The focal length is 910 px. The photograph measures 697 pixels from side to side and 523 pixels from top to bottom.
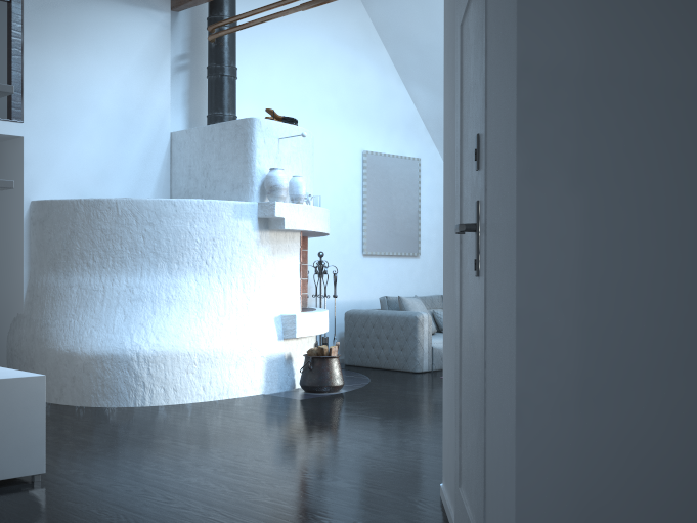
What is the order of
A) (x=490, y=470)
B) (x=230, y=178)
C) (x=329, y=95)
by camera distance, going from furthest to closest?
1. (x=329, y=95)
2. (x=230, y=178)
3. (x=490, y=470)

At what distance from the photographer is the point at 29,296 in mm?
7400

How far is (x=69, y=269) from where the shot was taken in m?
7.24

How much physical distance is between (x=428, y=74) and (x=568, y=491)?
922cm

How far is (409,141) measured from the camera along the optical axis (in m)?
11.0

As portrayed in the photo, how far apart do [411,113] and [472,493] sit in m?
8.61

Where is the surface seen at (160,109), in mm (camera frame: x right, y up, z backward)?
(-1727, 1397, -8342)

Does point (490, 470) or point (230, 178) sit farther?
point (230, 178)

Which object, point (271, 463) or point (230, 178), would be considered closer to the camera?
point (271, 463)

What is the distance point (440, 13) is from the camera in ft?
32.5

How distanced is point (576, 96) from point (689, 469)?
73 cm

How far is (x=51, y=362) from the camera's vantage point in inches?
273

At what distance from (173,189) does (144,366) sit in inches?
85.4

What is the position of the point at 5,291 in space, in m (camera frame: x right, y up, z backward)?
(-2.90, -0.25, -7.66)

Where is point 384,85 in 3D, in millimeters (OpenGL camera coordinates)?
(420, 2062, -10686)

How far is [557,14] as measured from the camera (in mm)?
1805

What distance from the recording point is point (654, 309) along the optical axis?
64.9 inches

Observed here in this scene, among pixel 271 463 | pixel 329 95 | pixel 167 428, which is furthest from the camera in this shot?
pixel 329 95

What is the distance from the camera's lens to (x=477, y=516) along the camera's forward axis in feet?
8.42

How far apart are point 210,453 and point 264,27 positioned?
567 centimetres

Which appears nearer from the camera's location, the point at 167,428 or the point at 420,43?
the point at 167,428

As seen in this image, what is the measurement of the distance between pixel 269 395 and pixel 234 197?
171cm

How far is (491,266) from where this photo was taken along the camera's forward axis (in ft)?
7.52
